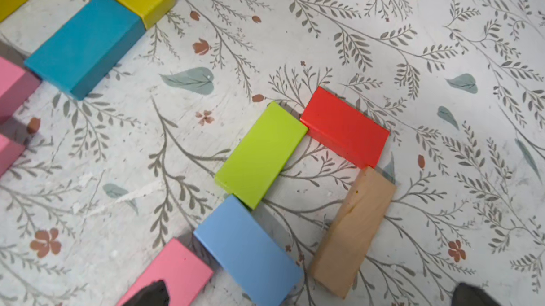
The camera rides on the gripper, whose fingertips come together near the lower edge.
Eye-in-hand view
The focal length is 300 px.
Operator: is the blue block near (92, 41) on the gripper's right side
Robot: nope
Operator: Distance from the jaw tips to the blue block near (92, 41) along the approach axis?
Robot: 0.121 m from the fingertips.
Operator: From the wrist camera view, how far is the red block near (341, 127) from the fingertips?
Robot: That's about 0.125 m.
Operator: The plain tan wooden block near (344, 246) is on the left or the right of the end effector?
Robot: Going by the photo, right.
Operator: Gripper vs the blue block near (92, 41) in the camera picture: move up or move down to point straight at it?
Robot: It's up.
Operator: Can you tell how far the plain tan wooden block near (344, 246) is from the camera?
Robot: I'd estimate 0.185 m.
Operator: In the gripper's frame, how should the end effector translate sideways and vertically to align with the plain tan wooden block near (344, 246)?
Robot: Shift 0.016 m right and 0.054 m down.
